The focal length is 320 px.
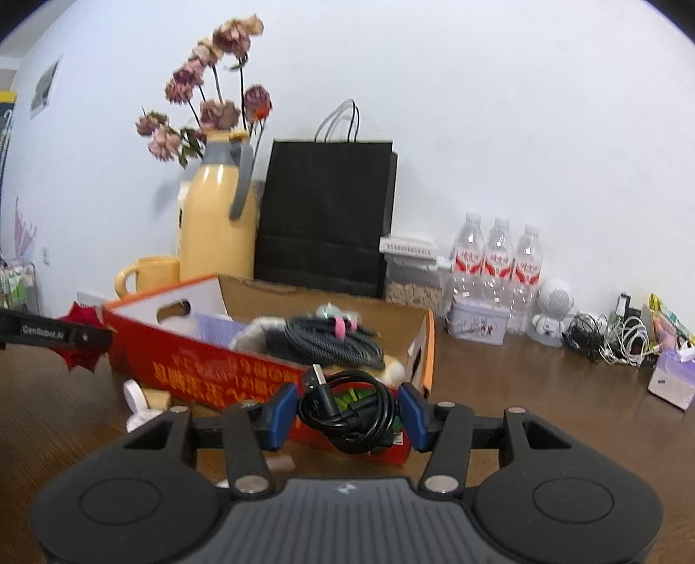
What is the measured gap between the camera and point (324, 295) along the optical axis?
17.53 inches

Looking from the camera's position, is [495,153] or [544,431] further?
[495,153]

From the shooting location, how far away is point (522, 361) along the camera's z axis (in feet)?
1.54

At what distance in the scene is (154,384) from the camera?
10.70 inches

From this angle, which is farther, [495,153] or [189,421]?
[495,153]

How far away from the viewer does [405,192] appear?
2.110 ft

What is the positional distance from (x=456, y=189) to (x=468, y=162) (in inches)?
2.69

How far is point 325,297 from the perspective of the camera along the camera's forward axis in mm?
445

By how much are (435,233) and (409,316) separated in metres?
0.30

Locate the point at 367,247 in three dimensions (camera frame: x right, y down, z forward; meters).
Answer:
(0.034, -0.117, 0.573)

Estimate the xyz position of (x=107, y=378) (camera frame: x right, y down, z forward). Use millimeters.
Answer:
(-259, 70, 272)

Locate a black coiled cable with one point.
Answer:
(348,406)

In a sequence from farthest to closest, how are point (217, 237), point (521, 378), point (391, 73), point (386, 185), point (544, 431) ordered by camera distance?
1. point (391, 73)
2. point (386, 185)
3. point (217, 237)
4. point (521, 378)
5. point (544, 431)

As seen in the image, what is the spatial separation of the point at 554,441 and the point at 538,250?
2.009 ft

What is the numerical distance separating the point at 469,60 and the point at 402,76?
0.17 m

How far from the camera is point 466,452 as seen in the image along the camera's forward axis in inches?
2.67

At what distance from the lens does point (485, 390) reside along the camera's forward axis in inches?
14.32

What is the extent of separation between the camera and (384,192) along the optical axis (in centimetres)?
53.7
